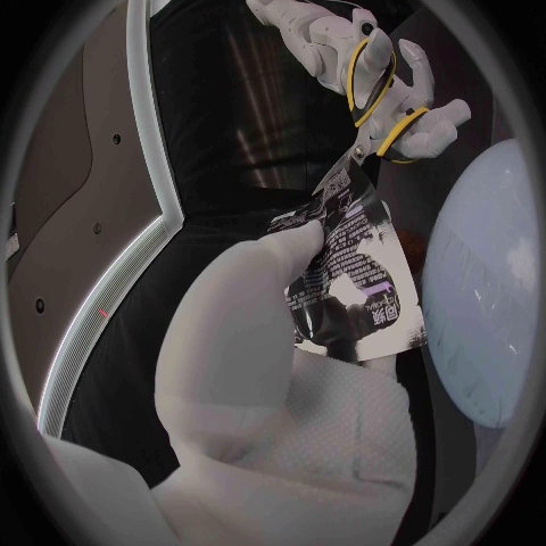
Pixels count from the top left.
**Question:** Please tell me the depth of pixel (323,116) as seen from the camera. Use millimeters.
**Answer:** approximately 732 millimeters

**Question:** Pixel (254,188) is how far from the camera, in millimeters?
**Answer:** approximately 1175 millimeters

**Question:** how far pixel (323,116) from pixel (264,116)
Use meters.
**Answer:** approximately 0.404 meters

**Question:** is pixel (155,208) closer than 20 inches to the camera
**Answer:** no

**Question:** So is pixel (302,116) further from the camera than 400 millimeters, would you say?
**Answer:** yes

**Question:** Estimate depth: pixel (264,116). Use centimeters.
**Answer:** approximately 85.3 centimeters

